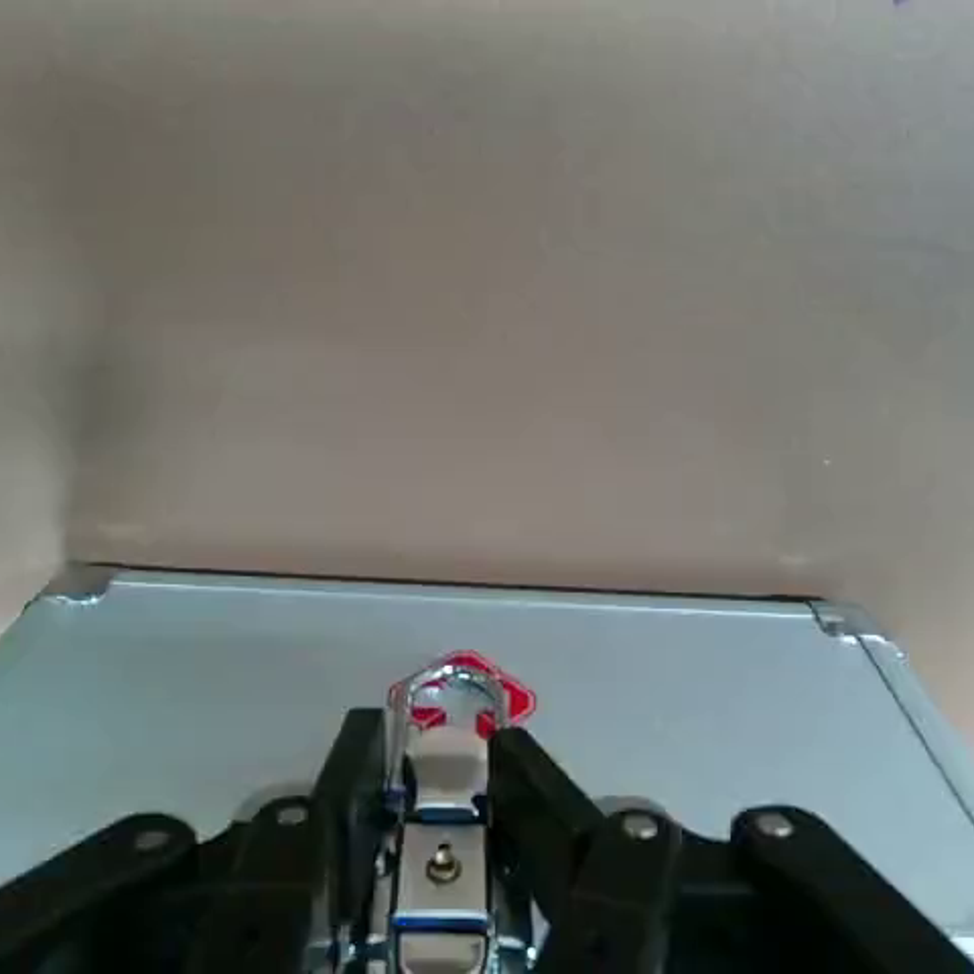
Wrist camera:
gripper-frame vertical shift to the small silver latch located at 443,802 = 0.6 cm down
